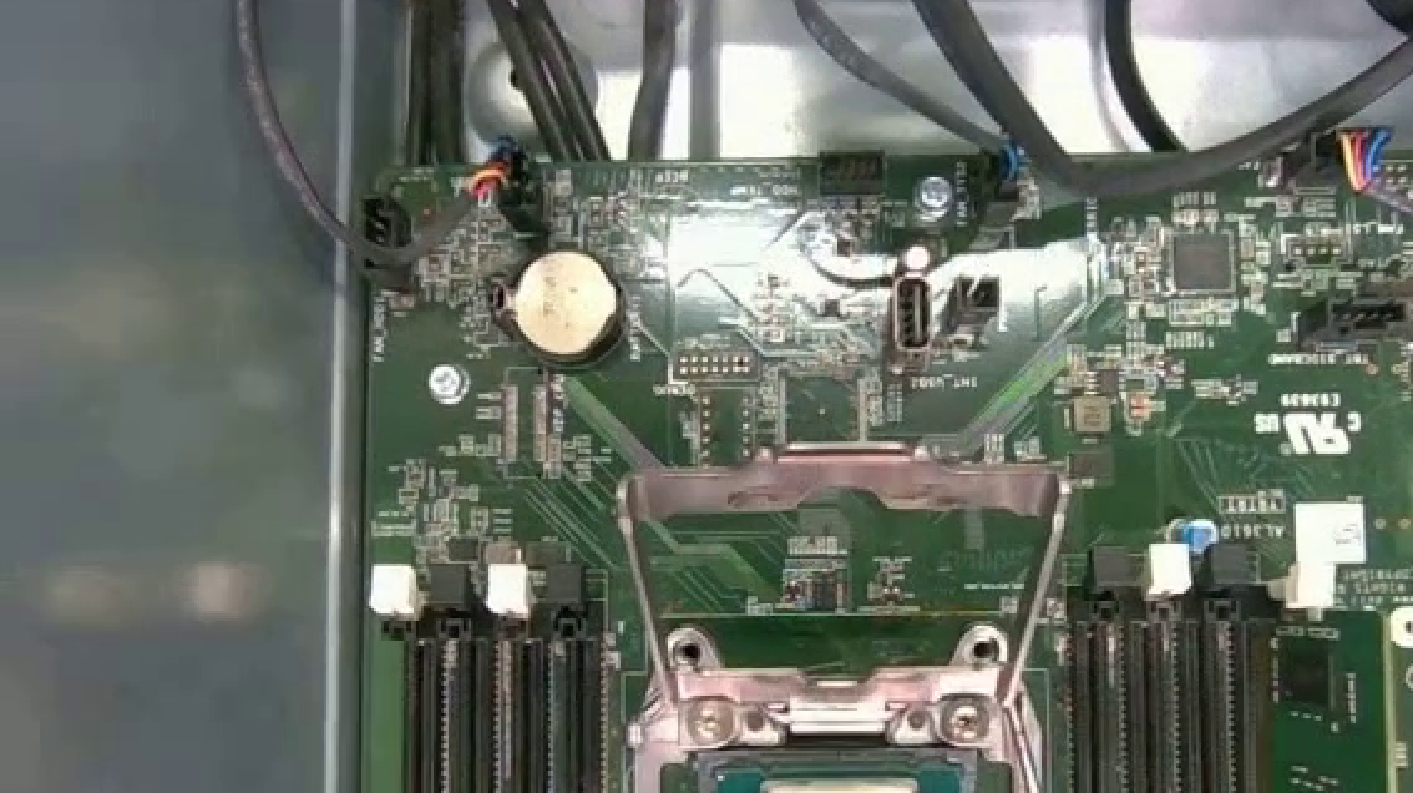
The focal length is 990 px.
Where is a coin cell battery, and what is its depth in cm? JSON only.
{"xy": [566, 305], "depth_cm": 18.6}
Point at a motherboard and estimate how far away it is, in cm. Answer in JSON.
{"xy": [1197, 422], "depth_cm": 18.9}
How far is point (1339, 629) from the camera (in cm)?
16.0
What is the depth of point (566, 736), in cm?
18.5
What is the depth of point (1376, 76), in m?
0.178
